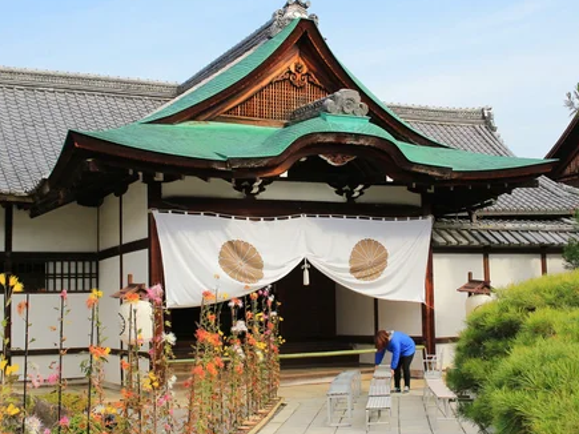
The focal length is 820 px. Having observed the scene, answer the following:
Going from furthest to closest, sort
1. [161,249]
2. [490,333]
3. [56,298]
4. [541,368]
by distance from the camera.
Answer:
[56,298], [161,249], [490,333], [541,368]

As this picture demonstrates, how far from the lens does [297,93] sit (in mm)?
14298

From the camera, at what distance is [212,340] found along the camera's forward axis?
7.12 m

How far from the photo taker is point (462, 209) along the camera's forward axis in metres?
15.7

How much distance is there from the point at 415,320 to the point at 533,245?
289 centimetres

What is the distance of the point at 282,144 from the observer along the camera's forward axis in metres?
12.1

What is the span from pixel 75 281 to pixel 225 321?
3072 mm

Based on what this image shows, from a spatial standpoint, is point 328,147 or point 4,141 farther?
point 4,141

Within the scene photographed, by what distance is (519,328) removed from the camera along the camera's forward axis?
5.72m

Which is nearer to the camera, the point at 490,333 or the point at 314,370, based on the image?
the point at 490,333

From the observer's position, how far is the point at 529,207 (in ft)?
57.1

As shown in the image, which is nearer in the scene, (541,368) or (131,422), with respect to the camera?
(541,368)

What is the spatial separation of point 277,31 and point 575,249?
6976 millimetres

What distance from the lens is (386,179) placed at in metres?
13.2

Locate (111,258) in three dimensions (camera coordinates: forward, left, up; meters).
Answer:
(14.23, 3.08, -0.72)

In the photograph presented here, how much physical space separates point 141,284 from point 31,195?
2.79m

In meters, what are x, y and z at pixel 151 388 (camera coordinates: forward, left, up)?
(6.15, 1.03, -1.28)

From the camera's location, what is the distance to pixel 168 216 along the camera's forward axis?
1222cm

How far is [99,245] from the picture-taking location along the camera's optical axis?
14.9m

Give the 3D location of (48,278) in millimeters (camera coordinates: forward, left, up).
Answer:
(14616, 4265, -1095)

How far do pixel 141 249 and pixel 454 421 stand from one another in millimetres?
5733

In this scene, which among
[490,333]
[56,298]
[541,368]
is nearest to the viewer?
[541,368]

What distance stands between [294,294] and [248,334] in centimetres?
711
